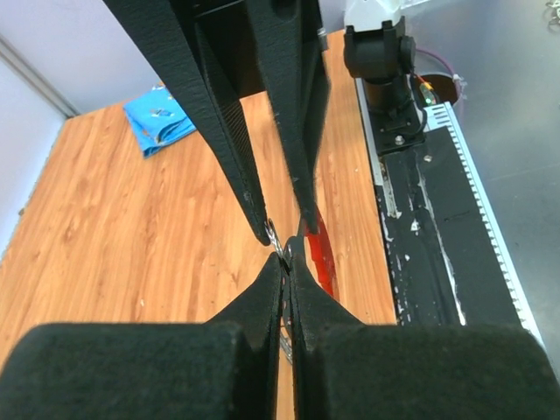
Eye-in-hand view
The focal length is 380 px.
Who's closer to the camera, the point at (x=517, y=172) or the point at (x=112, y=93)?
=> The nearer one is the point at (x=517, y=172).
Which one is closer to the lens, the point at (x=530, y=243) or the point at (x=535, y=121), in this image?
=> The nearer one is the point at (x=530, y=243).
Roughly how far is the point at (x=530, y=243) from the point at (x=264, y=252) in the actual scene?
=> Approximately 12.7 in.
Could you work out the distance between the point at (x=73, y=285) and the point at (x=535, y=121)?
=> 28.9 in
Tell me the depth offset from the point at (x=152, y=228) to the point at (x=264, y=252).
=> -4.0 in.
